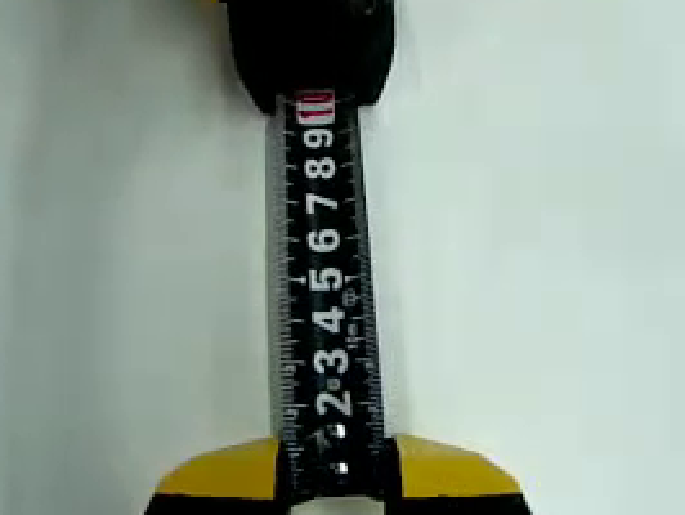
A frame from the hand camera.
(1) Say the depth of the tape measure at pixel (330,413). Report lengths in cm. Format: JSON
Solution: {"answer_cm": 11.6}
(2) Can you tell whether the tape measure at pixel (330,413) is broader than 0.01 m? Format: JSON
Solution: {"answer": true}
